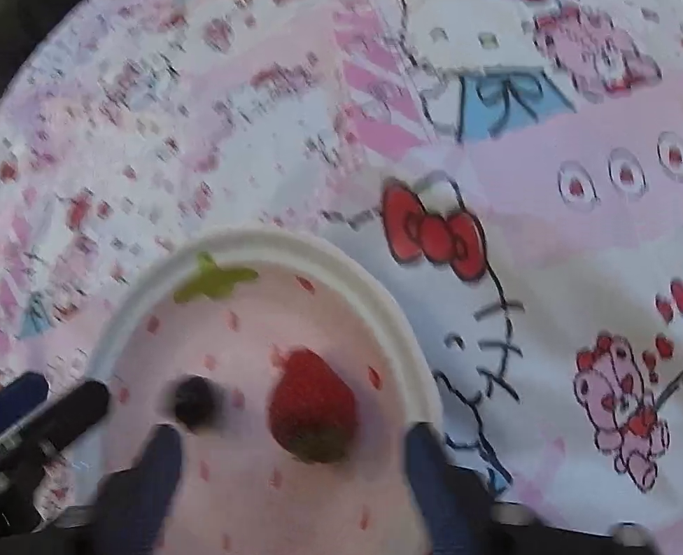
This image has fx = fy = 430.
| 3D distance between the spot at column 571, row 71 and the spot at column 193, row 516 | 10.5 inches. |
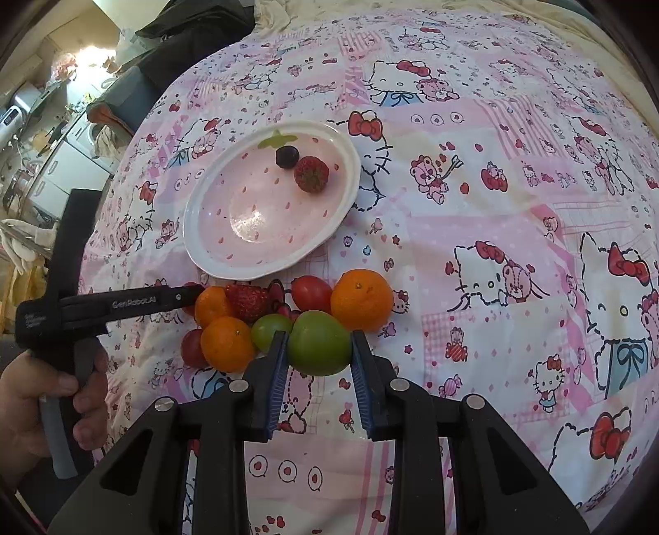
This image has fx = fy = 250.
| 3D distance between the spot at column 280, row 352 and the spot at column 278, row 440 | 4.1 inches. |
